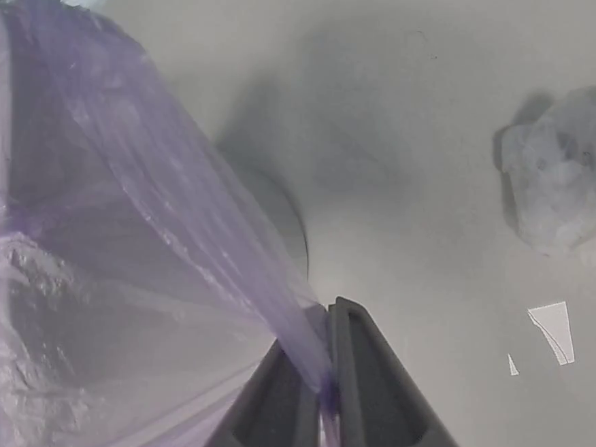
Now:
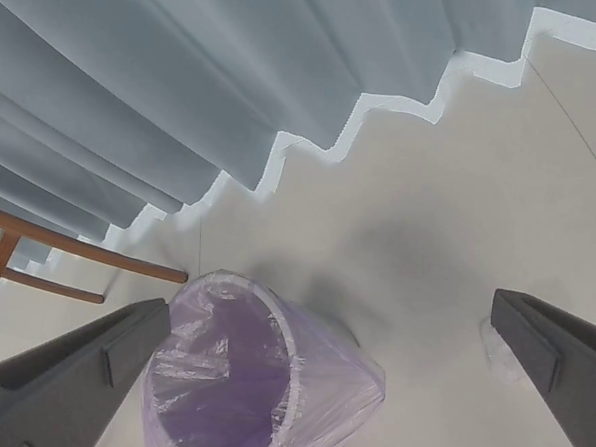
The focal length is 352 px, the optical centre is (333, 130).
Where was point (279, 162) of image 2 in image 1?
out of view
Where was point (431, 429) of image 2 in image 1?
[390, 335]
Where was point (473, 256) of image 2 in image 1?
[484, 33]
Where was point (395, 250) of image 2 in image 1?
[349, 21]
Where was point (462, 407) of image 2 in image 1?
[453, 297]
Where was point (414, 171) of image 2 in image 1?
out of view
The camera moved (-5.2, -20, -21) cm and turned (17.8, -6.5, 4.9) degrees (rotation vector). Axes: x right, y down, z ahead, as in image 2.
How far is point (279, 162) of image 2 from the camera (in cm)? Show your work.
In image 1: out of view, so can't triangulate
Depth ≈ 76.9 cm
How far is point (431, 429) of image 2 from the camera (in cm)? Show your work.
In image 1: (390, 335)
Lens distortion: too large to triangulate
Depth ≈ 38.8 cm
